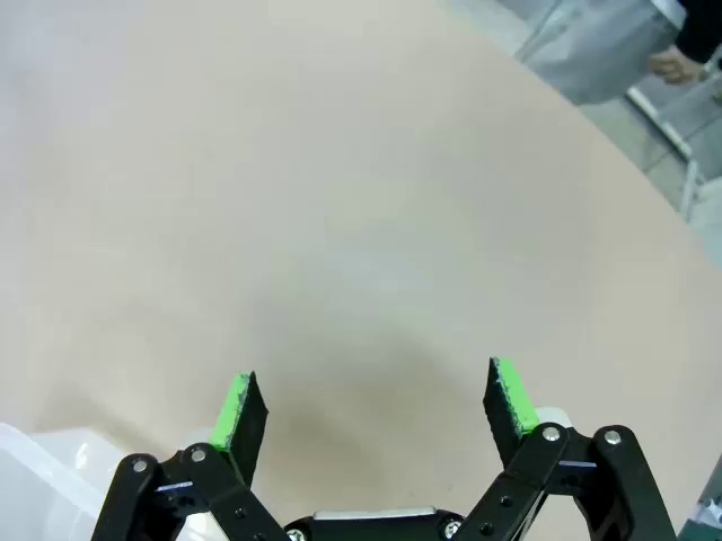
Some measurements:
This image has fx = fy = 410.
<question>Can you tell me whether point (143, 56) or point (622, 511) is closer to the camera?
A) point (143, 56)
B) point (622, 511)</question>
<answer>B) point (622, 511)</answer>
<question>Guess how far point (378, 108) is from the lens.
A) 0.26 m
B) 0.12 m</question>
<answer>A) 0.26 m</answer>
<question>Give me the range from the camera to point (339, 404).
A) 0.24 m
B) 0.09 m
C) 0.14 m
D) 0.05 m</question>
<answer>A) 0.24 m</answer>
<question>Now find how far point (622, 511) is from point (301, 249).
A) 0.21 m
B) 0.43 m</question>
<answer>A) 0.21 m</answer>
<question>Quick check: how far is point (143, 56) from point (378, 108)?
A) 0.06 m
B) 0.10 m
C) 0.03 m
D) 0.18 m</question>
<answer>D) 0.18 m</answer>
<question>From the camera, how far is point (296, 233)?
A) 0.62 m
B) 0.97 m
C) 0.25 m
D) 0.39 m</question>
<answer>C) 0.25 m</answer>
